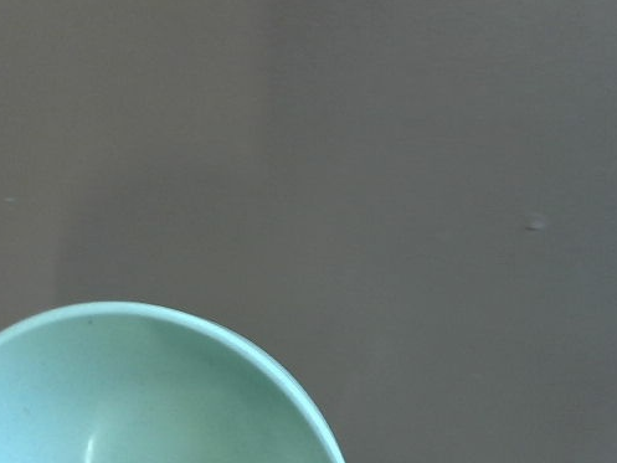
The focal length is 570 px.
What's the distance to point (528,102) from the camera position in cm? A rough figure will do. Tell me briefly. Around 22 centimeters.
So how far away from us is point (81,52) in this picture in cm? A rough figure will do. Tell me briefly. Close to 27 centimeters.
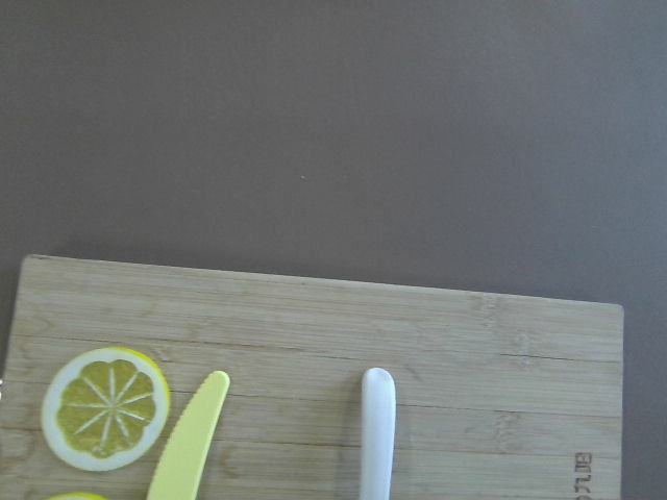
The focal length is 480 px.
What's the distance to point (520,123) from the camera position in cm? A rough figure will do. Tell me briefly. Around 30 centimeters.
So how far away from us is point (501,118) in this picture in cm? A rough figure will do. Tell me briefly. Close to 30 centimeters.
